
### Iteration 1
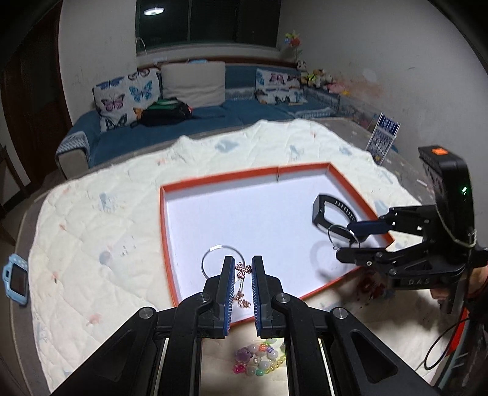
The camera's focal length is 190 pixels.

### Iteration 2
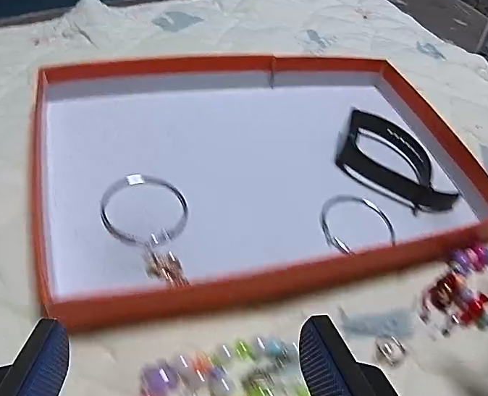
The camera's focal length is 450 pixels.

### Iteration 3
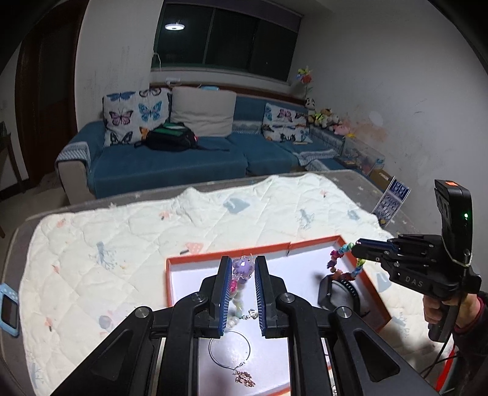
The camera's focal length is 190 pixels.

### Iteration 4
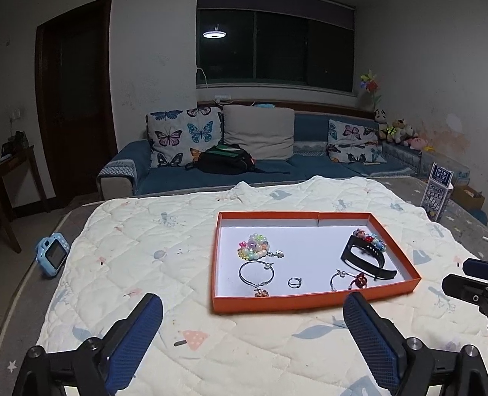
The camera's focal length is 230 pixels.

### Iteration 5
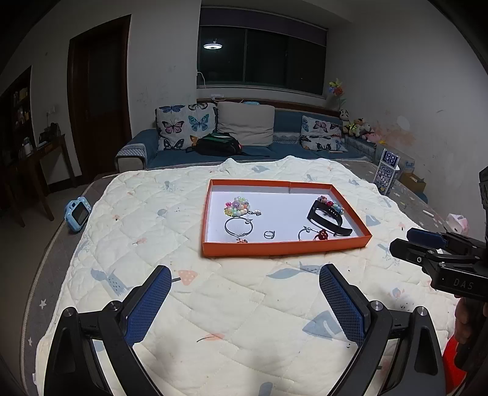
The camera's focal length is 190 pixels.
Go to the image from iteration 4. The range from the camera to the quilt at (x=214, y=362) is 19.4 centimetres.
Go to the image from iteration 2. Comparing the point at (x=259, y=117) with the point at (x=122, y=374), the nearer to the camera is the point at (x=122, y=374).
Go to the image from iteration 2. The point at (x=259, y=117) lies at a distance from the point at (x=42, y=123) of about 15.6 centimetres.
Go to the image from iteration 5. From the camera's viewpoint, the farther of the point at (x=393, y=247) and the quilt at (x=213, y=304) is the quilt at (x=213, y=304).
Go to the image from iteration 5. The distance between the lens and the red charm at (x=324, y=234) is 31.3 centimetres.
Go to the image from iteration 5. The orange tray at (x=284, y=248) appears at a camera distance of 27.2 centimetres.
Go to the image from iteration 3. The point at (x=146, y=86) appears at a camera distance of 128.8 centimetres.
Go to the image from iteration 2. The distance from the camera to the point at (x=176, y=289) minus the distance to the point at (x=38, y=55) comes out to -16.0 centimetres.
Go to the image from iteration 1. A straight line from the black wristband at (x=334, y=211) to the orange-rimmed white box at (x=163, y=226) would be 25.0 centimetres long.
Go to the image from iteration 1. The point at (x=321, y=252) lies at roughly 22.7 centimetres from the camera.
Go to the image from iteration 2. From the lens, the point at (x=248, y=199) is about 27.0 centimetres away.
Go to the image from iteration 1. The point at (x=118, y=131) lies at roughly 112.0 centimetres from the camera.
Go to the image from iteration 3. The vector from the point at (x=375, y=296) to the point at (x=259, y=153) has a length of 138.6 centimetres.
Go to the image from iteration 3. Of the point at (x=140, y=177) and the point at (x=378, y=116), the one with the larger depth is the point at (x=378, y=116).
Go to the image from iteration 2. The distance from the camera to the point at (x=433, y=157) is 34.4 centimetres.
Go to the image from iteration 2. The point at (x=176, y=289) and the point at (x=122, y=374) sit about 4.6 centimetres from each other.
